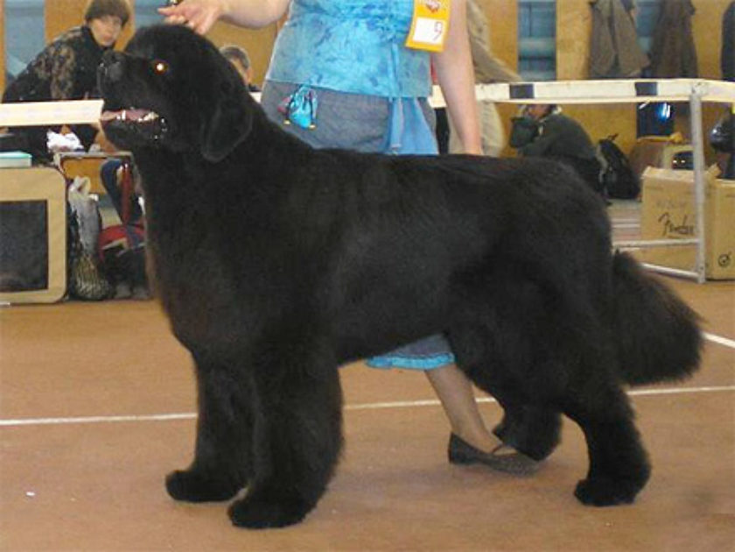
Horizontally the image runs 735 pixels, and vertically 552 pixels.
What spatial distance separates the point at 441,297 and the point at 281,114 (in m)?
0.64

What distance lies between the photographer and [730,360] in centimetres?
481

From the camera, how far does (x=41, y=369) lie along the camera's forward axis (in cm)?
476

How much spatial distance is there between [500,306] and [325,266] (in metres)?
0.44

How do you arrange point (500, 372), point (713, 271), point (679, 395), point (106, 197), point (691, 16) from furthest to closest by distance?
1. point (691, 16)
2. point (106, 197)
3. point (713, 271)
4. point (679, 395)
5. point (500, 372)

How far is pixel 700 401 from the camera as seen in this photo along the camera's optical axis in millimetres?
4148

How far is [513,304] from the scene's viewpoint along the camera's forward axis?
119 inches

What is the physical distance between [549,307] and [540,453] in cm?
56

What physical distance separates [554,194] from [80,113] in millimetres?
3842

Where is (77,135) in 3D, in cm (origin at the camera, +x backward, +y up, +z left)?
(-744, 80, 165)

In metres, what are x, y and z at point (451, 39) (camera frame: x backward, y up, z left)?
(-3.42, 0.62, -0.22)

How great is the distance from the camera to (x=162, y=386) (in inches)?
176

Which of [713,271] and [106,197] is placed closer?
[713,271]

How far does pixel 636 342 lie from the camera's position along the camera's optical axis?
3.21 meters

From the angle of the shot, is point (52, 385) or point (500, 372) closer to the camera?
point (500, 372)

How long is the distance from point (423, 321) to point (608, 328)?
464 millimetres

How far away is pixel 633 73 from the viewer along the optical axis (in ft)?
39.9

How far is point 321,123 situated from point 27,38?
30.2 ft

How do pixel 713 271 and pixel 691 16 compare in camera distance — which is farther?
pixel 691 16

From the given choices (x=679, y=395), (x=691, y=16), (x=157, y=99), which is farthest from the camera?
(x=691, y=16)

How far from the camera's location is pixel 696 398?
4195 mm

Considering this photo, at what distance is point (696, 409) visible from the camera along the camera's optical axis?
4.05 m

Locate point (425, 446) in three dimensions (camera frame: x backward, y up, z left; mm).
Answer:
(-3686, -479, -164)
